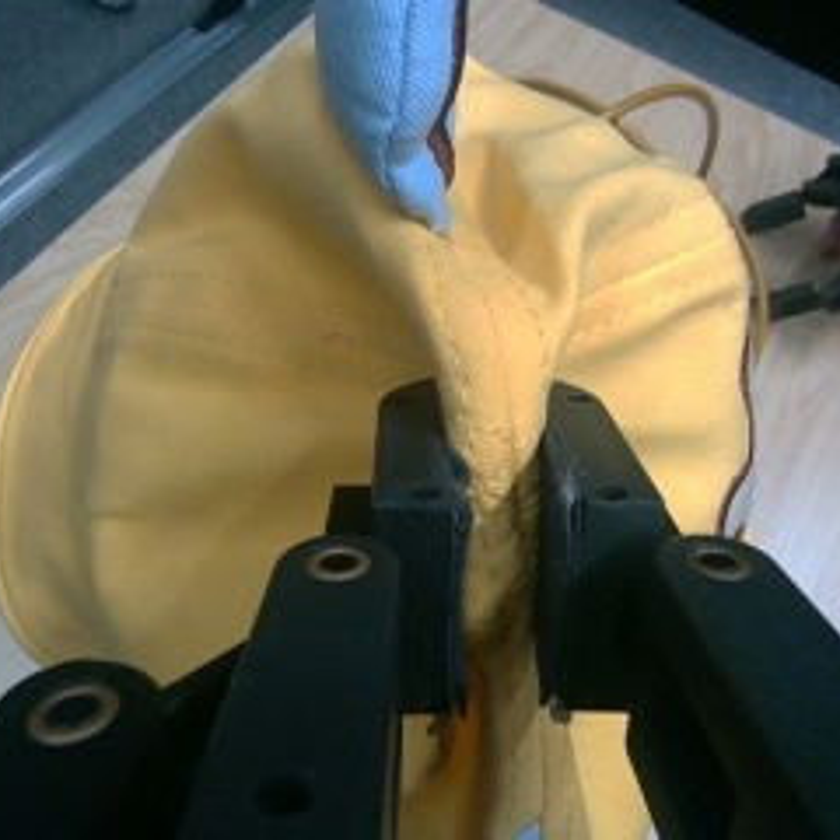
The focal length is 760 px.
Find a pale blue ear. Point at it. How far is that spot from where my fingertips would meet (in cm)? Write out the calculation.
Where the fingertips would meet: at (478, 470), depth ≈ 11.4 cm
Pale blue ear: at (390, 43), depth ≈ 8.6 cm
Forward = object depth − fingertip depth = 8.6 − 11.4 = -2.8 cm
Right of the fingertips ≈ -1.2 cm
Down from the fingertips ≈ -5.0 cm
Distance = √(forward² + right² + down²) = √((-2.8)² + (-1.2)² + (-5.0)²) = 5.9 cm
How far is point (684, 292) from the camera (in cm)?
14.1
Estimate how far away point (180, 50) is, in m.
1.459
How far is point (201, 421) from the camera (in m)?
0.137
